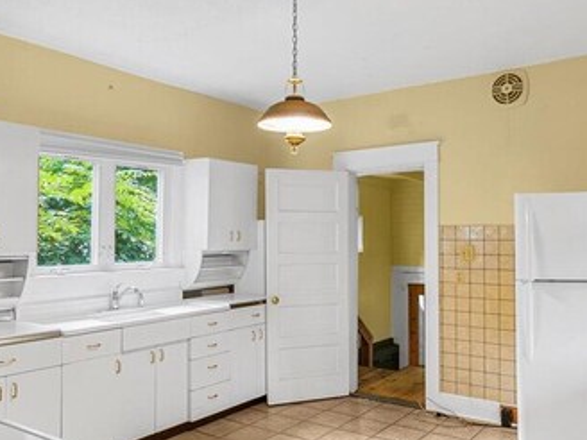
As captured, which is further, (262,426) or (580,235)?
(262,426)

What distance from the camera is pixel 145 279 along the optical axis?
4412mm

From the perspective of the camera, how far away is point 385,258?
291 inches

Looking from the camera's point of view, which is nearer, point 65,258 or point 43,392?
point 43,392

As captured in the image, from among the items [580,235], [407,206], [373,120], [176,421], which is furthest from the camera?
[407,206]

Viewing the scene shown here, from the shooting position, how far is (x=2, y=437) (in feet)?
3.47

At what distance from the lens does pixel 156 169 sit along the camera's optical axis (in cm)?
466

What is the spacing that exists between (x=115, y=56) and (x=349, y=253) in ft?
7.84

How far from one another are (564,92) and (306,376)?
2990mm

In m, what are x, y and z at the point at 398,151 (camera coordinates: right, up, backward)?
(0.89, 0.57, -4.72)

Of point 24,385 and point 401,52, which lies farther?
point 401,52

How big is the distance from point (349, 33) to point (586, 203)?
174 cm

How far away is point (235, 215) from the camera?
15.7ft

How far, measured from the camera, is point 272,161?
5.63 meters

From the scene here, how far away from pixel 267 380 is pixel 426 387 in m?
1.34

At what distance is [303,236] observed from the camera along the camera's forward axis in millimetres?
4804

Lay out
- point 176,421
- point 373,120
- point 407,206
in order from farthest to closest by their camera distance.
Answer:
point 407,206
point 373,120
point 176,421

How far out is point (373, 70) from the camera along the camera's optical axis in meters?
4.32

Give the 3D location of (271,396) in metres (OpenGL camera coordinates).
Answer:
(-0.19, -1.50, -4.61)

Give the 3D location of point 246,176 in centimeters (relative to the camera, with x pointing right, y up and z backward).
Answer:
(-40, 36, -490)

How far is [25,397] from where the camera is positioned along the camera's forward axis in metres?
3.09

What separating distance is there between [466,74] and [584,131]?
991mm

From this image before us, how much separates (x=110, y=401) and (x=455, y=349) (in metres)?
2.58
